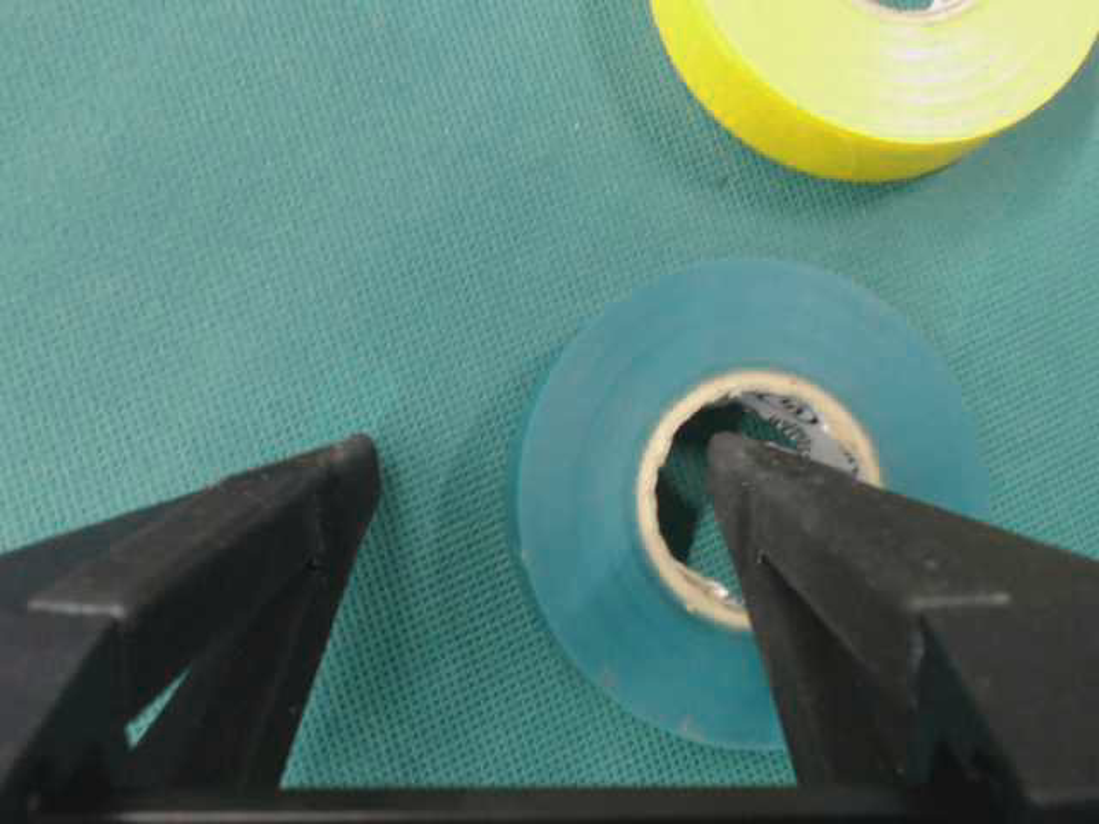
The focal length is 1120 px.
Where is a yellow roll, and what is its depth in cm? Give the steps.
Location: (859, 88)
Endpoints: (689, 90), (1062, 90)
Span in the image = 1062 - 689 = 373 px
Actual span ≈ 5.7 cm
Distance from the camera = focal length · actual span / span in the image = 1120 · 5.7 / 373 = 17.1 cm
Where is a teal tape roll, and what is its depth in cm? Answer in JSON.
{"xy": [593, 517], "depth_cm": 15.7}
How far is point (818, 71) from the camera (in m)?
0.167
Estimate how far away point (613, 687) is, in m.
0.155
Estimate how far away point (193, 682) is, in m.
0.126
